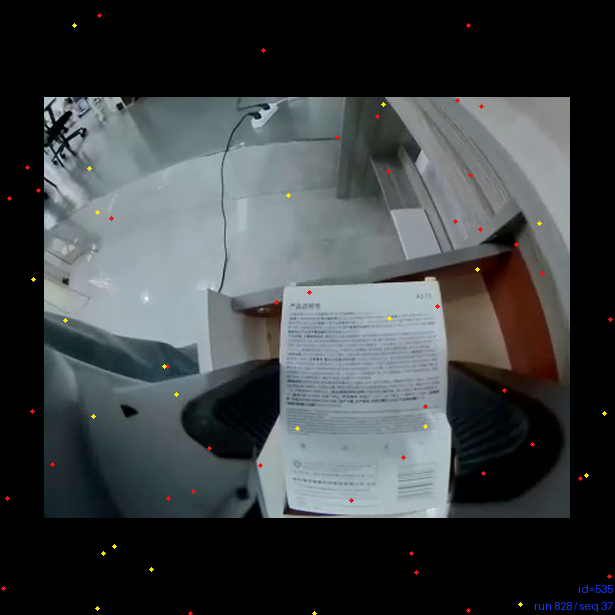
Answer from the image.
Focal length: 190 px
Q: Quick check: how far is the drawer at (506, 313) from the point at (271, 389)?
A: 21.1cm
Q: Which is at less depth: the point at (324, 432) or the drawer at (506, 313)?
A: the point at (324, 432)
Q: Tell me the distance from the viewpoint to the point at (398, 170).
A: 54.5cm
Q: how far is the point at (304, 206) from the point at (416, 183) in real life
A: 56.1cm
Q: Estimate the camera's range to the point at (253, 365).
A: 8.4cm
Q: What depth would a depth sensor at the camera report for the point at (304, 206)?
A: 88.6cm
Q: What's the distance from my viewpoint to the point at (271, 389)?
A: 8.6cm
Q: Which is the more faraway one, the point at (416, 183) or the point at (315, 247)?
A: the point at (315, 247)
